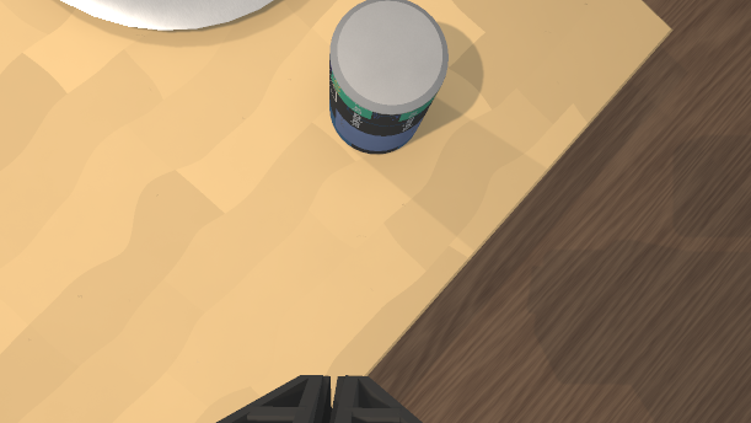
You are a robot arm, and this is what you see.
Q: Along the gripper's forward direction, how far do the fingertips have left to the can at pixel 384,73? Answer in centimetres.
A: About 29.3 centimetres
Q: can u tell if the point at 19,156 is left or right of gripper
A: Left
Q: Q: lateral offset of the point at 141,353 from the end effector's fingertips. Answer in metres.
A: 0.172 metres to the left
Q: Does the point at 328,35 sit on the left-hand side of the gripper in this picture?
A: Yes
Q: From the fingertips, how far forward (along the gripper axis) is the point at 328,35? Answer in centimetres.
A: About 42.7 centimetres
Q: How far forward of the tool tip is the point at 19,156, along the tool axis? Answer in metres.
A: About 0.364 metres
